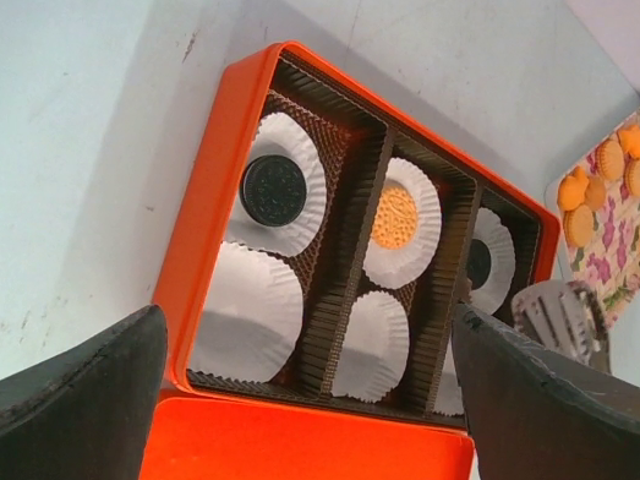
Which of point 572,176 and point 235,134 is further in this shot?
point 572,176

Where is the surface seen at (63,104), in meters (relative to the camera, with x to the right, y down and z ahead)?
(-0.134, -0.070, 0.273)

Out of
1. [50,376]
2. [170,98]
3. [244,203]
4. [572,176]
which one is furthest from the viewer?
[572,176]

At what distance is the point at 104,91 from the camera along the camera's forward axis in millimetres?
286

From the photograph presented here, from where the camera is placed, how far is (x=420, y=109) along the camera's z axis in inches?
17.29

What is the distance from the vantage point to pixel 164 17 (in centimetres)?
30.5

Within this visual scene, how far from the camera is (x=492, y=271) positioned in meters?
0.477

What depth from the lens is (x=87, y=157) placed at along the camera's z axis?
282 mm

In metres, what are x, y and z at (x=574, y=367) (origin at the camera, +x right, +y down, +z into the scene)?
(0.047, 0.024, 0.097)

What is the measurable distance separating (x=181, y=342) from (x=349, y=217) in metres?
0.144

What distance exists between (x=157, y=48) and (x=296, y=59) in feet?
0.263

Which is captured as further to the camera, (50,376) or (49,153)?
(49,153)

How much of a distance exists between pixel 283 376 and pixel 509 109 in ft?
1.134

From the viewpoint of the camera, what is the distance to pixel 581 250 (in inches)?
23.80

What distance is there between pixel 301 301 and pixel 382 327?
84 mm

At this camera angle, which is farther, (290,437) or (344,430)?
(344,430)

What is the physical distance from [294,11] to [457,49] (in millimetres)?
172

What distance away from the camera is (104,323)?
0.950 ft

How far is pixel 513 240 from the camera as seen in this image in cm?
48.8

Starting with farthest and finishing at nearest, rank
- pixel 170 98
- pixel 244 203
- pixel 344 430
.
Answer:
pixel 344 430 → pixel 244 203 → pixel 170 98

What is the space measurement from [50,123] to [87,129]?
1.8 cm

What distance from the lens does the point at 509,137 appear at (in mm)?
518

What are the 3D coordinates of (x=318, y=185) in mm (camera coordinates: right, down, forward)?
(-1, -37, 359)
